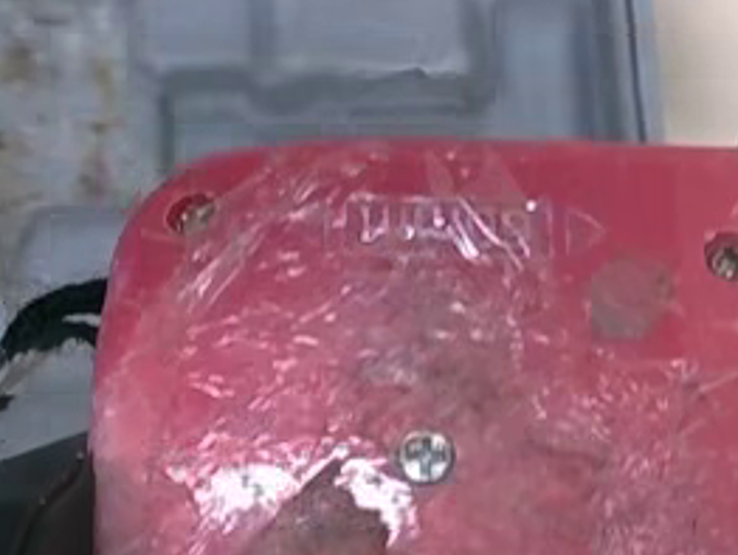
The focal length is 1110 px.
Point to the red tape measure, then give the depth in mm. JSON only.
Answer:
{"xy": [440, 480], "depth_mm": 83}

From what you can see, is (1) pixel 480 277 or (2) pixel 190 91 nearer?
(1) pixel 480 277

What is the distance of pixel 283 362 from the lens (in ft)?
0.283

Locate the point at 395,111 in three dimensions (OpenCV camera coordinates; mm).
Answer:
(4, -24, 166)

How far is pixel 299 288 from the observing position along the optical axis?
88 mm

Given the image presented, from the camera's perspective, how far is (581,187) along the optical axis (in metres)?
0.091

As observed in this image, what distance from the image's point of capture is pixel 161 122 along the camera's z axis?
0.549 ft

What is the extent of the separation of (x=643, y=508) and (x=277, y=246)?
1.36 inches

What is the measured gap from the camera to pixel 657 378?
3.34 inches

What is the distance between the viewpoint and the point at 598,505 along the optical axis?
82 mm

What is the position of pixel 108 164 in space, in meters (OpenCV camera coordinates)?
(-0.039, -0.017, 0.166)

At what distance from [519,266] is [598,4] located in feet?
0.296

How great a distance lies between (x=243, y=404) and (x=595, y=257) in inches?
1.17

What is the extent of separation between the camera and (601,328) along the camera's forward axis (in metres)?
0.086

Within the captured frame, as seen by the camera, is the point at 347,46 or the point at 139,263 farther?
the point at 347,46

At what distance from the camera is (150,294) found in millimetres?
89

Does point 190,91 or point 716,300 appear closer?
point 716,300

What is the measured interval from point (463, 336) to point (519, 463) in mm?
11
